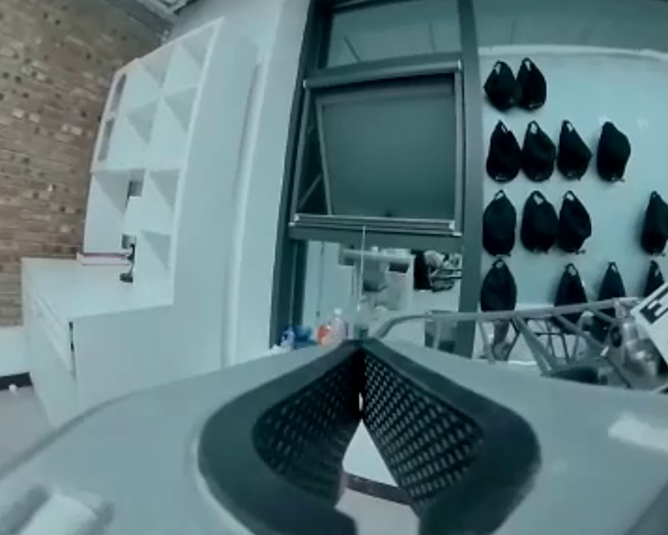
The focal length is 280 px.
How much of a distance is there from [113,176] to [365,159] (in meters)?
1.51

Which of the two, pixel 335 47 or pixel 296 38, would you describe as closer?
pixel 296 38

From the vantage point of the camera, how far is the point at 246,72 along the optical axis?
104.3 centimetres

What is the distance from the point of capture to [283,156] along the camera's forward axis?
4.527 feet

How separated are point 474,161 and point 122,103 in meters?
1.82

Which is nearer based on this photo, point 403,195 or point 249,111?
point 249,111

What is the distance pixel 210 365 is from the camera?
3.852 ft

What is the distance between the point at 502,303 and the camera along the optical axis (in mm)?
1061

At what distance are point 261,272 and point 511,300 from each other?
44.61 inches

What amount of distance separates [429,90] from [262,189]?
986 millimetres

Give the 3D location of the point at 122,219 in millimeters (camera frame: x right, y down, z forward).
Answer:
(-1336, -235, 1575)

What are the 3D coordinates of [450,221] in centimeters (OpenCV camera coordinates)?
(48.8, -18.1, 111.5)

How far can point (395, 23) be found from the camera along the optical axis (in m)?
1.25

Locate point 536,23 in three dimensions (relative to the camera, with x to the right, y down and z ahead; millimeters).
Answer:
(1090, -1265, 914)

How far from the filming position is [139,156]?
1191mm

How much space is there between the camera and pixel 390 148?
4.498 ft

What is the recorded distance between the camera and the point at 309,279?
1691mm

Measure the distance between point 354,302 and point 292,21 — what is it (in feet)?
5.35

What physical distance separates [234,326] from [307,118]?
112.0 cm

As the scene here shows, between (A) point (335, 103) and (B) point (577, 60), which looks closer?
(B) point (577, 60)

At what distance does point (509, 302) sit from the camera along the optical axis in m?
1.05
